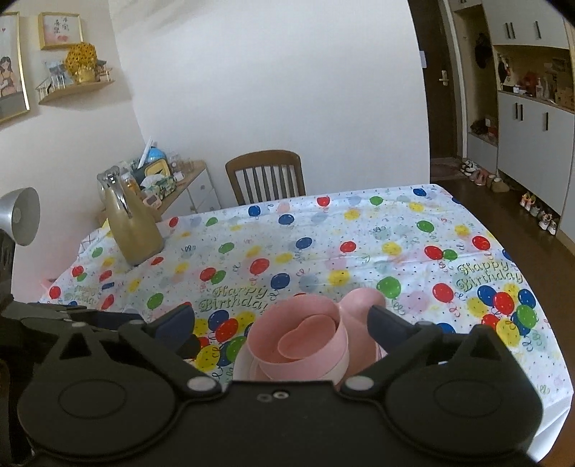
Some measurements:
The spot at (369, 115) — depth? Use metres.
1.26 m
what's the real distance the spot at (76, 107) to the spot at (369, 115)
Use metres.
1.50 m
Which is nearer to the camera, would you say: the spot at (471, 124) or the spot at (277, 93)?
The spot at (277, 93)
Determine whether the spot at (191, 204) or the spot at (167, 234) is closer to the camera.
The spot at (167, 234)
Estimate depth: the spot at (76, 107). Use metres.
0.86 m
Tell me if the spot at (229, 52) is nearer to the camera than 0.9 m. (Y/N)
N
